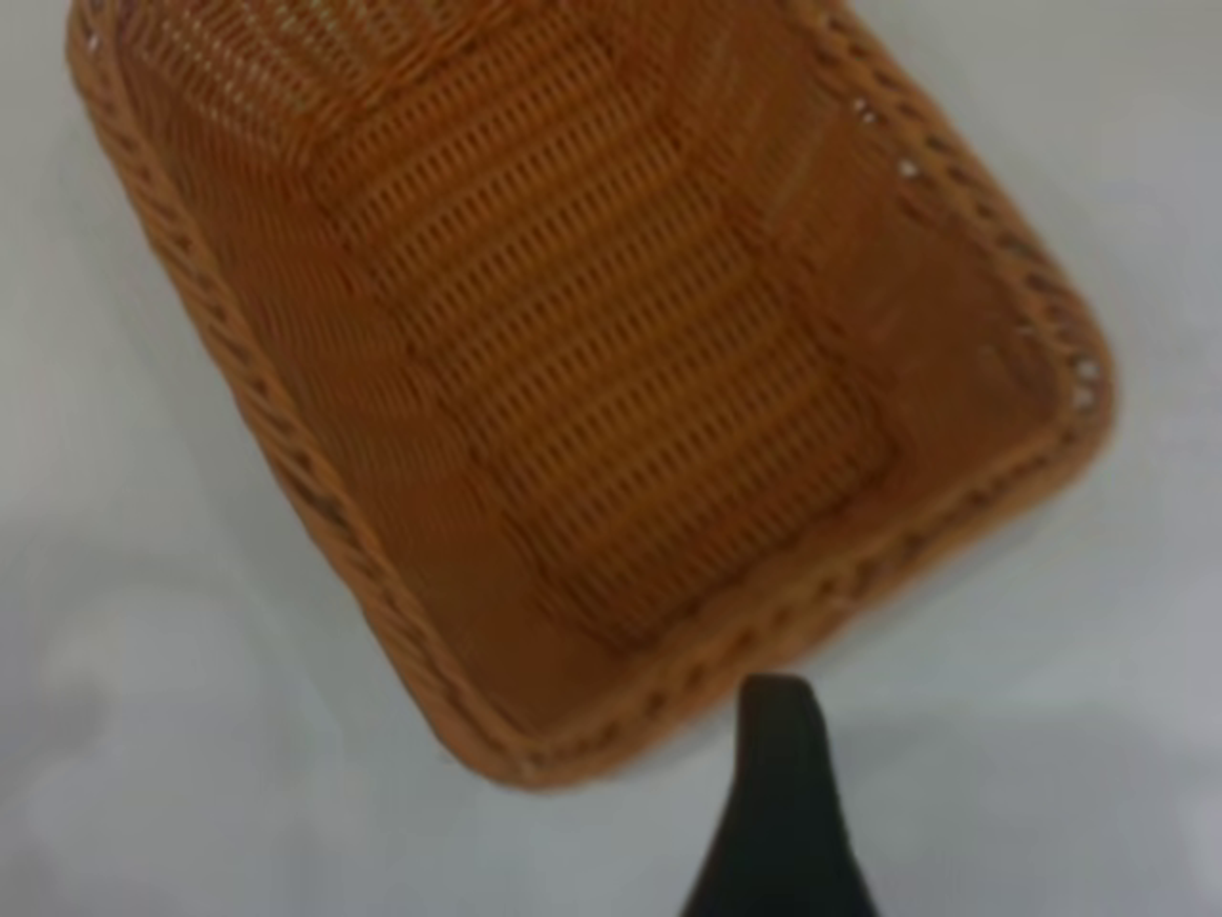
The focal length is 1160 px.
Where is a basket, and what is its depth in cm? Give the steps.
Position in the image: (251, 383)
Opposite edges: (256, 439), (887, 55)
Size in pixels = sqrt((887 - 256)**2 + (439 - 55)**2) = 739 px
Actual size ~ 20.3 cm
Distance from the camera = focal length * actual size / size in pixels = 1160 * 20.3 / 739 = 31.9 cm
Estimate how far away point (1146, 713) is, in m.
0.351
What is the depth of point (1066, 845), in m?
0.345
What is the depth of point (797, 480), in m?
0.377
